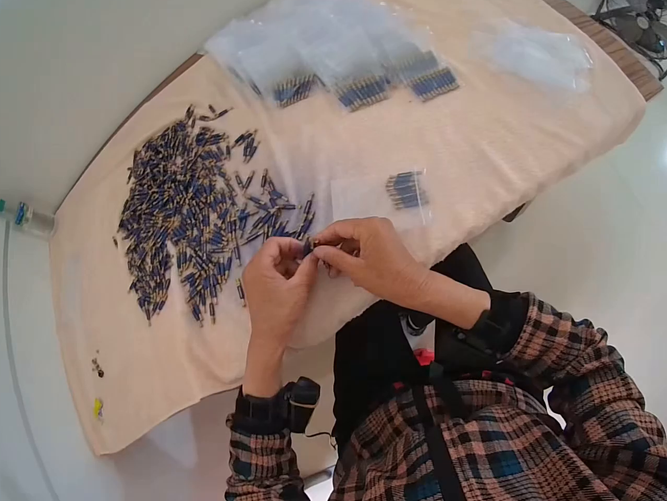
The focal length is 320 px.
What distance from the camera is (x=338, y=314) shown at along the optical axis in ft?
1.240

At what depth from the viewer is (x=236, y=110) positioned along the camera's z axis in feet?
1.642

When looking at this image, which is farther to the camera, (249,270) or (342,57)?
(342,57)

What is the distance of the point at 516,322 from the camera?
27.5cm

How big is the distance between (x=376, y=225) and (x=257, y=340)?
0.170m

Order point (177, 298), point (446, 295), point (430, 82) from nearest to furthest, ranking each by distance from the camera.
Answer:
point (446, 295) < point (430, 82) < point (177, 298)

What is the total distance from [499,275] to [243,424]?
1230 millimetres

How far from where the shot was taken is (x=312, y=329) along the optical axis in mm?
381

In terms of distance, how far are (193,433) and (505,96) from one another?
3.671ft

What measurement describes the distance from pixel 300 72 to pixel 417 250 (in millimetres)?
323

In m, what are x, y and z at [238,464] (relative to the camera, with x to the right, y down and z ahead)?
(-0.120, 0.247, 0.304)

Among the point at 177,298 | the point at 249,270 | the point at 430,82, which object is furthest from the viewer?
the point at 177,298

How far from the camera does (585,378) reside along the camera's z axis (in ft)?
0.742

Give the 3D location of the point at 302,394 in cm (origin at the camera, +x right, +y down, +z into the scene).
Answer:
(-3.7, 15.5, 32.3)

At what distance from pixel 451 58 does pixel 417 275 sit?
343 mm

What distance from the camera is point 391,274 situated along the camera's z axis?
11.86 inches

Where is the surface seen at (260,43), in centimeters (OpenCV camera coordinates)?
(-12.1, -32.0, 41.6)

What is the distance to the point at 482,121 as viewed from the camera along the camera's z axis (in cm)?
36.6

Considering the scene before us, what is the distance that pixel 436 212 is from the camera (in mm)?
359

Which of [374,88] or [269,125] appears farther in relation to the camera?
[269,125]

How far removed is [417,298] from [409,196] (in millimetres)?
135

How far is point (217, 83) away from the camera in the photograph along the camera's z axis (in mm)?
538
